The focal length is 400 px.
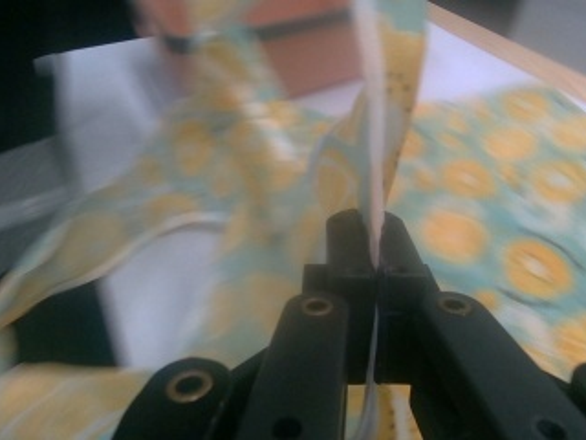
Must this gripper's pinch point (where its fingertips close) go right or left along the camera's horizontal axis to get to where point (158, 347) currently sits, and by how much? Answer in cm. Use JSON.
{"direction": "left", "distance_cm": 10.1}

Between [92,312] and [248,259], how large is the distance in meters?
0.107

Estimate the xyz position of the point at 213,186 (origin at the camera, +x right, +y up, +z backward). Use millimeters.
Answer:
(-66, 28, -339)

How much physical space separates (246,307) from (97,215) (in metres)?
0.150

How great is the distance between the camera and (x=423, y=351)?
0.238ft

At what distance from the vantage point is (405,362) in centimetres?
7.9

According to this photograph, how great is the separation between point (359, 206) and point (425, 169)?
0.247 m

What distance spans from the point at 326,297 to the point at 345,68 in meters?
0.421

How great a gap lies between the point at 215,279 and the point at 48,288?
0.114 meters

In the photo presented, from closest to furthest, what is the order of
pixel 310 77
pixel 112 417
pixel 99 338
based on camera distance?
1. pixel 112 417
2. pixel 99 338
3. pixel 310 77

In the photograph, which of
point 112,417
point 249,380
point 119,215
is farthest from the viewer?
point 119,215

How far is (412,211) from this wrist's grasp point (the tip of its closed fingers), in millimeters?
214

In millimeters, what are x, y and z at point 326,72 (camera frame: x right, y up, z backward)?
(39, 165, -443)

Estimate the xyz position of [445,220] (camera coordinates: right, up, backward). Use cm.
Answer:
(12.0, -0.1, -30.2)

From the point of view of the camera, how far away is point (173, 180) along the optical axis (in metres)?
0.346

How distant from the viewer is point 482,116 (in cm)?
38.6

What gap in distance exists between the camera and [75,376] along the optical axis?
0.763 ft

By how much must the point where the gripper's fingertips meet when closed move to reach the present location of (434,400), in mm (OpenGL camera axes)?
(6, -23, 45)

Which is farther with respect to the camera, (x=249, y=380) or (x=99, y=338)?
(x=99, y=338)

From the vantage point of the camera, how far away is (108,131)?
40.3 centimetres

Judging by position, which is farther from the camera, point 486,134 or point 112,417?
point 486,134

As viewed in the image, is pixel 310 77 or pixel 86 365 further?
pixel 310 77

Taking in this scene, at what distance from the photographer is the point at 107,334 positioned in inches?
10.28

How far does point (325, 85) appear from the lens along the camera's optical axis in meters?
0.449

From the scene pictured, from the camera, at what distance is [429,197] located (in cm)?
31.9

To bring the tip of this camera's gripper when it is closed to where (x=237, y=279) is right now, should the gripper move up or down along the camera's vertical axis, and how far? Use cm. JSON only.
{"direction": "down", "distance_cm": 3.2}

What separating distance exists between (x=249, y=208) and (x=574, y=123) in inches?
12.53
